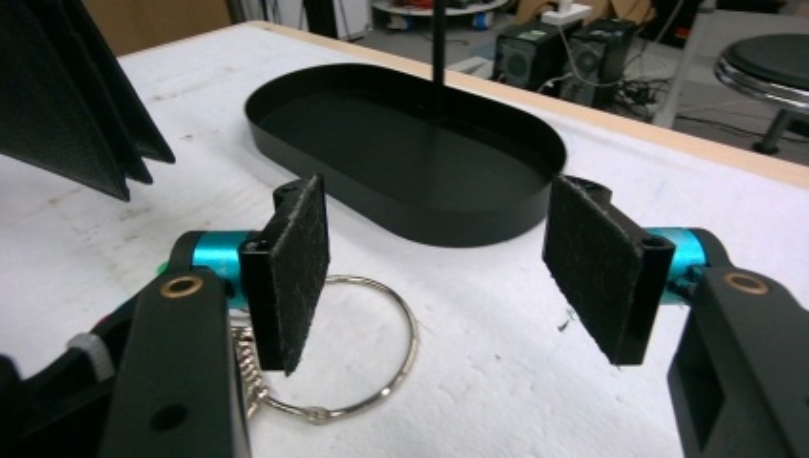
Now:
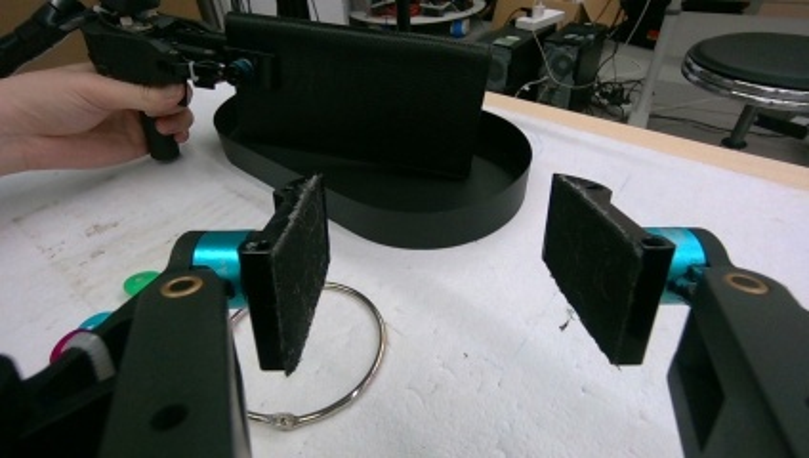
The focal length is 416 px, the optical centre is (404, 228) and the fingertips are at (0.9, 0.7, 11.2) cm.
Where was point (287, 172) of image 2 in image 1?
[316, 163]
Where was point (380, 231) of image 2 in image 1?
[410, 228]
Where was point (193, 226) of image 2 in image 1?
[224, 214]
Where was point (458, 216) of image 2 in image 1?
[489, 215]
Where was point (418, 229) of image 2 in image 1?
[449, 227]
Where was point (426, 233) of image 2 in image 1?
[457, 232]
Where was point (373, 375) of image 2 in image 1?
[404, 373]
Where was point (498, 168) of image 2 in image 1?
[530, 168]
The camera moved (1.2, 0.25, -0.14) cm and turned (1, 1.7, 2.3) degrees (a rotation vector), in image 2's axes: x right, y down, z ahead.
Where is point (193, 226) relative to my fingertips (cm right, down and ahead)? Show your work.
In image 1: (224, 214)
Lens distortion: small
Without the rotation = (224, 214) rotated by (-1, -1.7, -2.3) degrees = (209, 229)
Disparity in x = 209 - 193 = 16 px
Pixels from centre = 209 - 404 = -195 px
Depth = (focal length · move right - pixels from centre · move ahead) / disparity = (416 · 1.2 - (-195) · (-0.14)) / 16 = (499.2 - 27.3) / 16 = 471.9 / 16 = 29.5 cm
Right of the camera = (x - centre x) · depth / focal length = (193 - 404) · 29.5 / 416 = -15.0 cm
Down from the camera = (y - centre y) · depth / focal length = (226 - 228) · 29.5 / 416 = -0.1 cm
From the fingertips = (right, down, depth) - fingertips = (-15.0, -0.1, 29.5) - (0.9, 0.7, 11.2) = (-15.9, -0.8, 18.3) cm
Between the fingers? no
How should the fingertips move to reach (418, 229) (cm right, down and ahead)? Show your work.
In image 1: (449, 227)
Lens distortion: small
Without the rotation = (449, 227) rotated by (-1, -1.7, -2.3) degrees = (437, 233)
Disparity in x = 437 - 418 = 19 px
Pixels from centre = 437 - 404 = 33 px
Depth = (focal length · move right - pixels from centre · move ahead) / disparity = (416 · 1.2 - 33 · (-0.14)) / 19 = (499.2 - (-4.62)) / 19 = 503.82 / 19 = 26.5 cm
Right of the camera = (x - centre x) · depth / focal length = (418 - 404) · 26.5 / 416 = 0.9 cm
Down from the camera = (y - centre y) · depth / focal length = (229 - 228) · 26.5 / 416 = 0.1 cm
From the fingertips = (right, down, depth) - fingertips = (0.9, 0.1, 26.5) - (0.9, 0.7, 11.2) = (0.0, -0.6, 15.3) cm
Between the fingers? no
